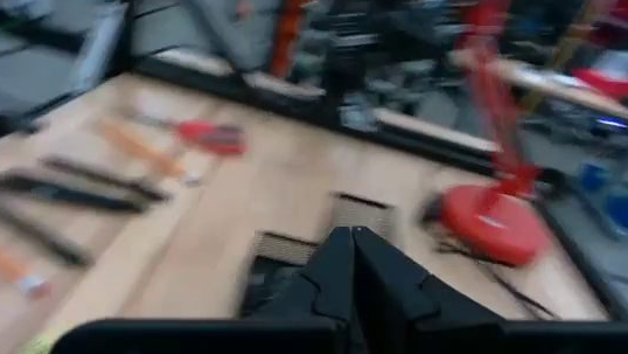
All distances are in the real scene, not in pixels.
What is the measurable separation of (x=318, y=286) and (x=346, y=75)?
59.0 centimetres

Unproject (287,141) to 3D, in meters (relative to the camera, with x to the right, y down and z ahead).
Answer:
(-0.041, -0.054, 0.589)

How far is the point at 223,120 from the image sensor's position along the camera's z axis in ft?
1.94

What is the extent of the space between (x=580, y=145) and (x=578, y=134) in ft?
0.40

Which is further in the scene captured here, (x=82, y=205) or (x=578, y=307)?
(x=578, y=307)

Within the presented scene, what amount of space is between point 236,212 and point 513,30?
320.7 cm

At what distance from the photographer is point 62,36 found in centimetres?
63.6

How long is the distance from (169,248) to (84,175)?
0.453 ft

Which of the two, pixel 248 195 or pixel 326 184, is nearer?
pixel 248 195

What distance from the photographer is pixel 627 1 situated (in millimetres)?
2982

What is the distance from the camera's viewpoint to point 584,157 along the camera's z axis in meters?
3.36

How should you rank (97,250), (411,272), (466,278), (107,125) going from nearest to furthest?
(411,272) < (97,250) < (466,278) < (107,125)

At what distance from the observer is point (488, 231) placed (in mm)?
478

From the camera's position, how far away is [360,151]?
632mm

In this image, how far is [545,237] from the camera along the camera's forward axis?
1.653ft

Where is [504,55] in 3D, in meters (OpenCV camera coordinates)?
(1.396, -0.888, 2.758)

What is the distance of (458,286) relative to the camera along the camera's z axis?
41.8cm

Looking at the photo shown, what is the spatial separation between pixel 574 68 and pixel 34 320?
118.71 inches

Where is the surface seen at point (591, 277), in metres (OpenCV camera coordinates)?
(0.356, 0.129, 0.483)

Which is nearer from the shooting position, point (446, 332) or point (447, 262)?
point (446, 332)

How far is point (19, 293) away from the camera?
0.28 meters

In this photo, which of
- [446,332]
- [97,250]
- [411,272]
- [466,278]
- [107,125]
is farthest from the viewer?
[107,125]

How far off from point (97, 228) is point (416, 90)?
84.23 inches
